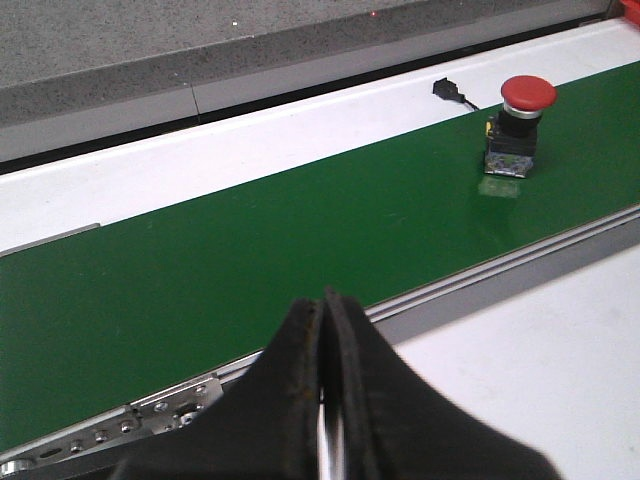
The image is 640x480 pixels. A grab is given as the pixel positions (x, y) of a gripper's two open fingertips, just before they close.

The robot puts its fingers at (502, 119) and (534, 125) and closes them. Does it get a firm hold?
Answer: No

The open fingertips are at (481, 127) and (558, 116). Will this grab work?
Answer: Yes

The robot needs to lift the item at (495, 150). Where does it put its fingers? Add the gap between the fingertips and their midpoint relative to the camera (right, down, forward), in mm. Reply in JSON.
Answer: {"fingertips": [[476, 112], [563, 132]], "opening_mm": 64, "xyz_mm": [150, -73, 376]}

